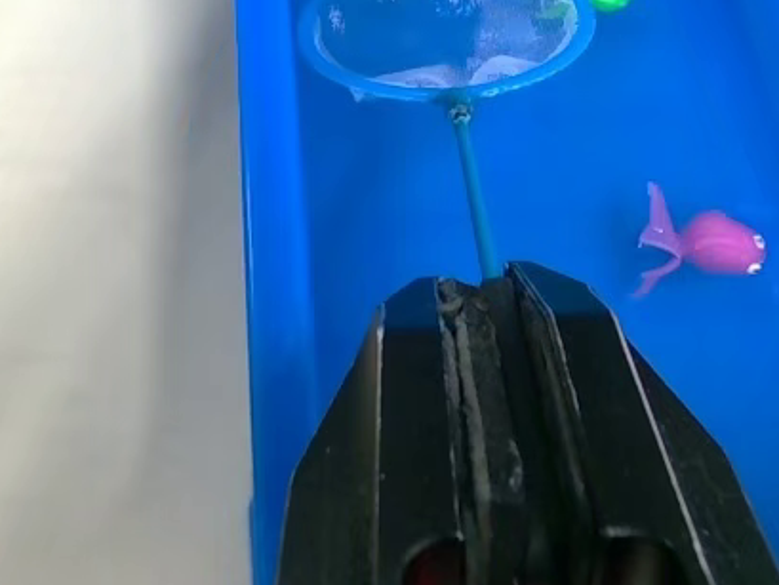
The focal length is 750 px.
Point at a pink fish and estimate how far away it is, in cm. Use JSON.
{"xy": [717, 242], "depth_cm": 20.8}
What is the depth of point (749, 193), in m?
0.231
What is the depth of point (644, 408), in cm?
6.4
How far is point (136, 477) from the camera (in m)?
0.189
